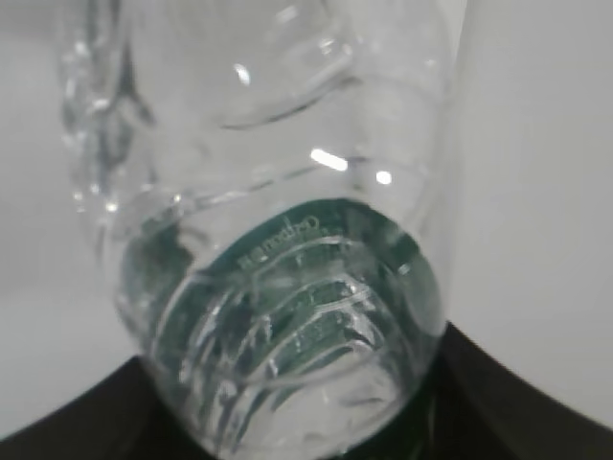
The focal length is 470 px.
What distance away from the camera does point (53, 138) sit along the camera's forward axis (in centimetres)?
23.8

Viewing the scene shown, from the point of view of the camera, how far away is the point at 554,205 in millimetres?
310

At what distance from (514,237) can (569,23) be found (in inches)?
5.39

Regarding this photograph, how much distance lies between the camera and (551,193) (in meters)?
0.309

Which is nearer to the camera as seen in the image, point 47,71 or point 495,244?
point 47,71

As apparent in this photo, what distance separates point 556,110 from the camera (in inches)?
11.72

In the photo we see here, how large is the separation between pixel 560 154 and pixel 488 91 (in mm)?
61

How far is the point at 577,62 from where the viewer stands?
0.953 feet

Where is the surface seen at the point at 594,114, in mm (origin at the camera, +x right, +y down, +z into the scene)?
(176, -60, 292)

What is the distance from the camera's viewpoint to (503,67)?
0.980 ft

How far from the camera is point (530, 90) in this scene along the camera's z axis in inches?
11.78

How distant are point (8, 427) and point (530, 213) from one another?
0.335 metres

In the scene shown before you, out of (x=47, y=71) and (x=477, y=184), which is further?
(x=477, y=184)

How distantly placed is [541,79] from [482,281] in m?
0.137

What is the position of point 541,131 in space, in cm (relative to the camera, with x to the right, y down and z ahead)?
(14.9, -5.2, 30.3)

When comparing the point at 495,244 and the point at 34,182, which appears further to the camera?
the point at 495,244

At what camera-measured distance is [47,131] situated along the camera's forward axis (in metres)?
0.235

